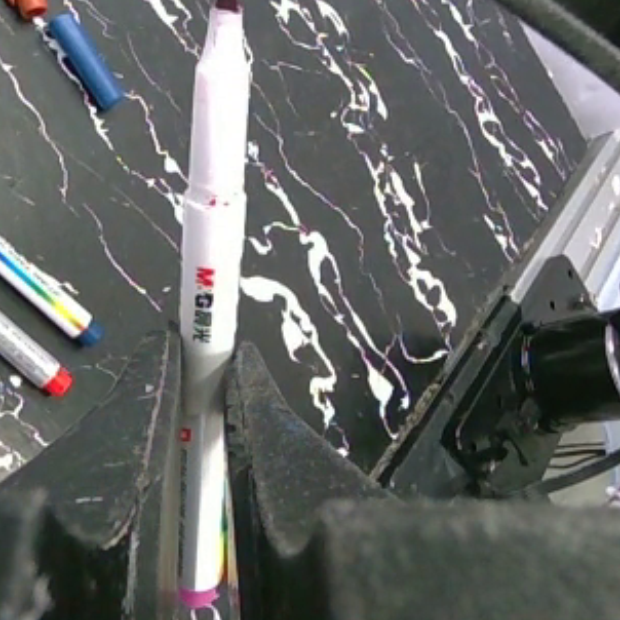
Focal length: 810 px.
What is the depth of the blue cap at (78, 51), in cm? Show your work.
Physical span ≈ 4.2 cm
Edge pixels: (55, 16), (113, 103)
Apparent span = √((113 − 55)² + (103 − 16)²) = 105 px
Depth = focal length × physical span / apparent span = 810 × 4.2 / 105 = 32.4 cm
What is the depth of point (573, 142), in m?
0.625
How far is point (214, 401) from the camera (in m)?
0.139
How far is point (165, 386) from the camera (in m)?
0.121
